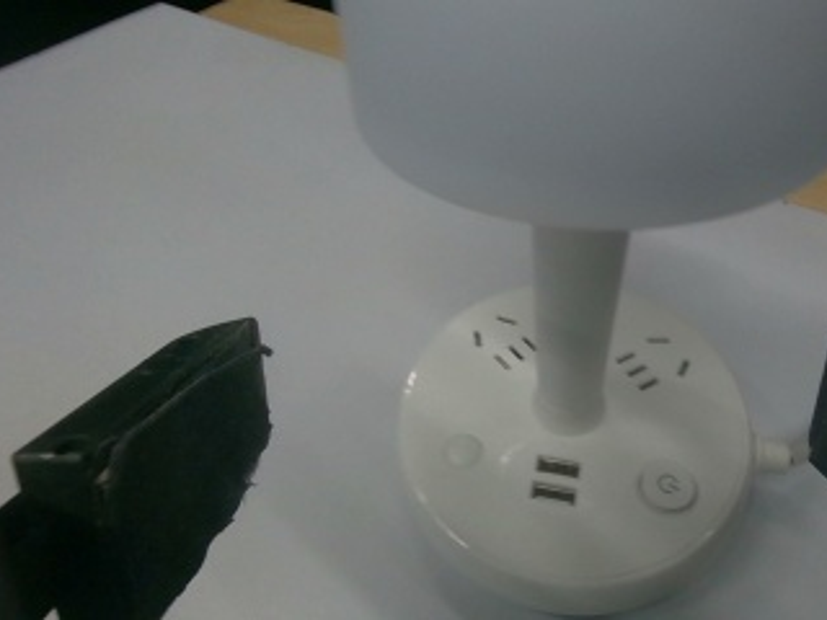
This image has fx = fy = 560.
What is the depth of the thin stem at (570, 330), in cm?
14.9
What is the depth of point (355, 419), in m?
0.224
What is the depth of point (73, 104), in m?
0.423
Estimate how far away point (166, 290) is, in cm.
28.1
